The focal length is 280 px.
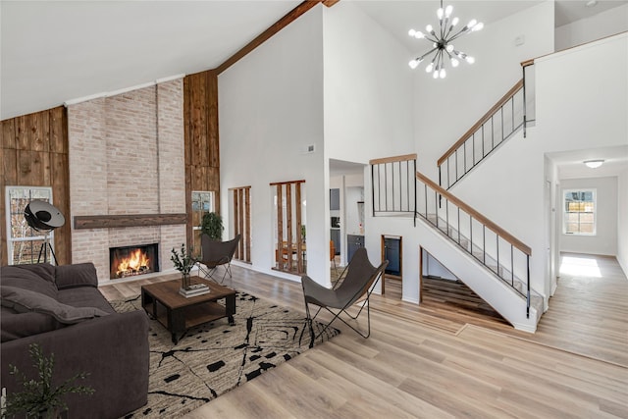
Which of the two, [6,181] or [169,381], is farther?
[6,181]

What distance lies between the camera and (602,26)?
550 centimetres

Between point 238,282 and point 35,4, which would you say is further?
point 238,282

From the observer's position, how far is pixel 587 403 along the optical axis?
2.14 meters

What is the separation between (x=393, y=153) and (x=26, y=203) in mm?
7089

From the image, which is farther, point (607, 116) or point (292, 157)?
point (292, 157)

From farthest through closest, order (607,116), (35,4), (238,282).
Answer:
(238,282), (607,116), (35,4)

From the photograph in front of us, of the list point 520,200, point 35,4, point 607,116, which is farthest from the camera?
point 520,200

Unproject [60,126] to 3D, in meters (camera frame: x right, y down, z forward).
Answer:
(-4.67, -1.53, 5.24)

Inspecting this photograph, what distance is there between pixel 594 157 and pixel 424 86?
3.64 metres

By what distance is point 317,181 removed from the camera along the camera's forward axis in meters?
5.07

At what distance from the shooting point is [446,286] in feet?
17.9

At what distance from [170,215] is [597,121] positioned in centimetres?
746

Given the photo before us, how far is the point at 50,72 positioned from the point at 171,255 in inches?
165

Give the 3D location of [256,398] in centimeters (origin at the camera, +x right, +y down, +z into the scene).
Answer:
(-45, 147, 221)

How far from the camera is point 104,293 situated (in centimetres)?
486

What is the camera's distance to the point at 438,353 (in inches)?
112

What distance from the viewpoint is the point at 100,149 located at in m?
5.50

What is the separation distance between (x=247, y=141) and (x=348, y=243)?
353 centimetres

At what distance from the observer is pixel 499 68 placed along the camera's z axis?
579 cm

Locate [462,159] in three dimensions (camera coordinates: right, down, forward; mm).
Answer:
(3275, -1103, 6273)

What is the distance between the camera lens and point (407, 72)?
689cm

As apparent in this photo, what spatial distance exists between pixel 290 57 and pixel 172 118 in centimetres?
307
